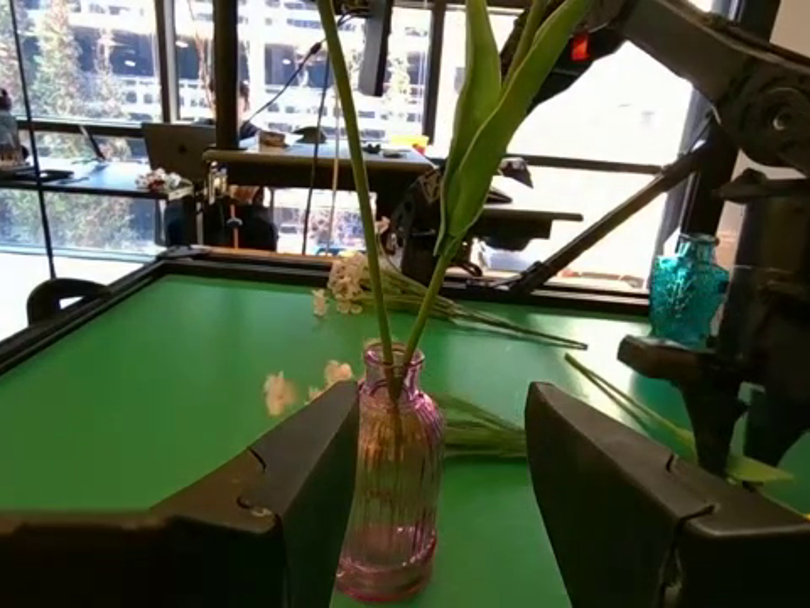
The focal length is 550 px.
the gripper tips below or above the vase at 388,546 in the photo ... above
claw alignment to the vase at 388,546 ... left by 1.4 centimetres, down by 13.7 centimetres
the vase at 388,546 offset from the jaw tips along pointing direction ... 10.7 centimetres
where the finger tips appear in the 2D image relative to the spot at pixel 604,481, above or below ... above
